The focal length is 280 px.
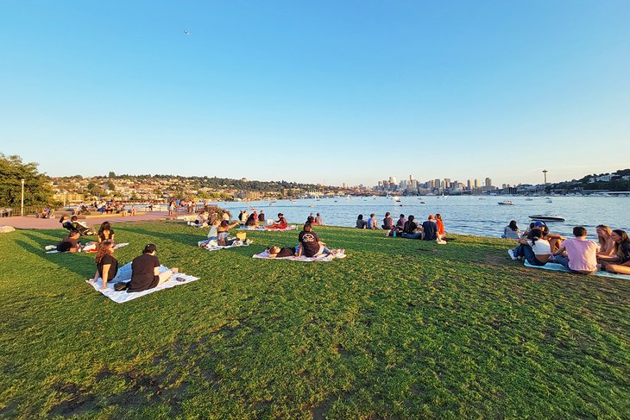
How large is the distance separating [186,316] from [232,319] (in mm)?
826

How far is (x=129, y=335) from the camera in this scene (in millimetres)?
4066

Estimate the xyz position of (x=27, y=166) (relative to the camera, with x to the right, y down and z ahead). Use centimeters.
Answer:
(-3173, -476, 3130)

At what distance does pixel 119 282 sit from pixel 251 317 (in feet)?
12.1

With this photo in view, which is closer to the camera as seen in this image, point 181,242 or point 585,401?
point 585,401

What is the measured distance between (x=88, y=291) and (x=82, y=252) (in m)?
5.16

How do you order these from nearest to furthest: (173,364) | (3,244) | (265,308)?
(173,364), (265,308), (3,244)

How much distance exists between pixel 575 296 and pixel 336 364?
5.40 meters

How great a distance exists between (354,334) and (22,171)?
1648 inches

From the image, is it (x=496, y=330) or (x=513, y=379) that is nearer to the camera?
(x=513, y=379)

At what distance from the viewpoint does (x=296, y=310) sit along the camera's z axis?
16.3 feet

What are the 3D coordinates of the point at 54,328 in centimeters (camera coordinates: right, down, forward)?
(-391, 177, 426)

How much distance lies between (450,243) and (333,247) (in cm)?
508

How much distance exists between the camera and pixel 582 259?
23.0 feet

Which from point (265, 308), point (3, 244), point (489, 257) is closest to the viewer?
point (265, 308)

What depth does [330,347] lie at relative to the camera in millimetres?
3680

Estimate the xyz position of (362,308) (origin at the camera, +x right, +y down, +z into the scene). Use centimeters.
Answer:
(85, 175, 505)

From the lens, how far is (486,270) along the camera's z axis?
302 inches

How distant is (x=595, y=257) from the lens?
23.0 feet

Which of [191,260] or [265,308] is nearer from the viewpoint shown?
[265,308]

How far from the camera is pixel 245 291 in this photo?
6.02 m

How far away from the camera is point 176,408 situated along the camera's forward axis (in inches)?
104

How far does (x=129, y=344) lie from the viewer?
3814 millimetres
